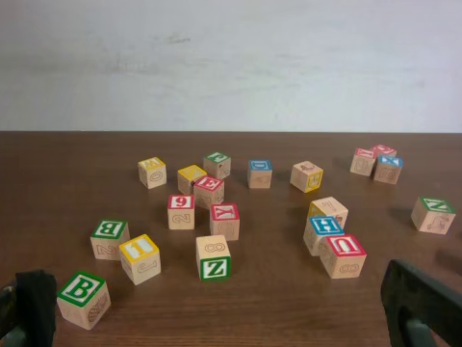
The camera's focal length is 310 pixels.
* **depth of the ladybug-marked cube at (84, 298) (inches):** 10
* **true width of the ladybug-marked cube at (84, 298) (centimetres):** 4
